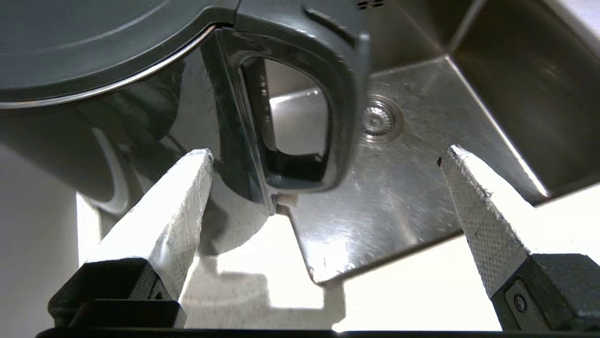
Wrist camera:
the counter located at (398, 301) to point (283, 158) straight line	0.167m
kettle (x, y)	(141, 70)
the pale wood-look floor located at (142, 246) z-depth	not in frame
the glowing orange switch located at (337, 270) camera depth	no glowing orange switch in this image
